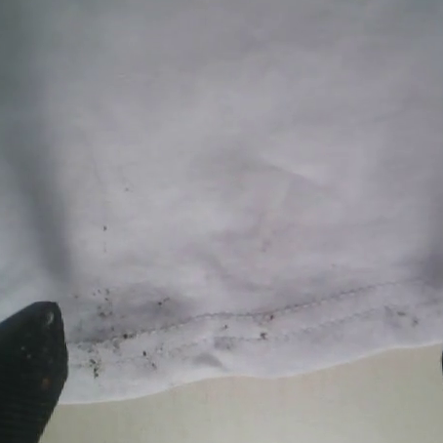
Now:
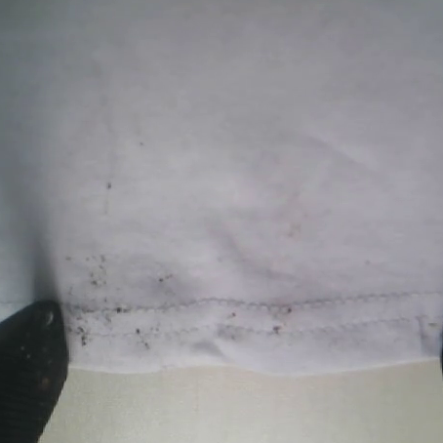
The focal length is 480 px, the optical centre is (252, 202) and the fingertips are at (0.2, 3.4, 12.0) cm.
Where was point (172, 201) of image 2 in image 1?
[159, 234]
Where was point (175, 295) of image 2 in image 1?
[173, 315]
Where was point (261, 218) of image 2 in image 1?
[237, 238]
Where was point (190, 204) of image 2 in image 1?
[175, 234]
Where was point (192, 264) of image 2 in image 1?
[184, 286]
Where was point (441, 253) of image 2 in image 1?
[397, 248]
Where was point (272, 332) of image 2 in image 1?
[260, 338]
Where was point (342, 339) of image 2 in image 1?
[323, 336]
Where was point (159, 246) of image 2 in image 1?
[154, 273]
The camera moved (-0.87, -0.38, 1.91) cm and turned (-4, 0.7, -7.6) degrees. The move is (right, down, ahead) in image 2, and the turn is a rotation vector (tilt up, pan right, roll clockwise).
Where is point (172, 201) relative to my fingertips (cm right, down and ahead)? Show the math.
Same point in image 1: (159, 234)
Lens distortion: small
With the camera's turn undone = (159, 234) rotated by (4, -0.7, 7.6) degrees = (152, 188)
Disparity in x = 152 - 172 = -20 px
Pixels from centre = 152 - 252 = -100 px
Depth = (focal length * move right - pixels from centre * move ahead) / disparity = (480 * (-0.87) - (-100) * 1.91) / (-20) = (-417.6 - (-191)) / (-20) = -226.6 / (-20) = 11.3 cm
Right of the camera = (x - centre x) * depth / focal length = (172 - 252) * 11.3 / 480 = -1.9 cm
Down from the camera = (y - centre y) * depth / focal length = (201 - 202) * 11.3 / 480 = 0.0 cm
From the fingertips = (right, down, depth) - fingertips = (-1.9, 0.0, 11.3) - (0.2, 3.4, 12.0) = (-2.1, -3.4, -0.7) cm
Between the fingers? no
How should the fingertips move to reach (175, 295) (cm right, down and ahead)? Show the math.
Same point in image 1: (173, 315)
Lens distortion: small
With the camera's turn undone = (173, 315) rotated by (4, -0.7, 7.6) degrees = (156, 269)
Disparity in y = 269 - 295 = -26 px
Pixels from centre = 269 - 202 = 67 px
Depth = (focal length * move down - pixels from centre * move ahead) / disparity = (480 * (-0.38) - 67 * 1.91) / (-26) = (-182.4 - 127.97) / (-26) = -310.37 / (-26) = 11.9 cm
Right of the camera = (x - centre x) * depth / focal length = (175 - 252) * 11.9 / 480 = -1.9 cm
Down from the camera = (y - centre y) * depth / focal length = (295 - 202) * 11.9 / 480 = 2.3 cm
From the fingertips = (right, down, depth) - fingertips = (-1.9, 2.3, 11.9) - (0.2, 3.4, 12.0) = (-2.1, -1.1, -0.1) cm
Between the fingers? maybe
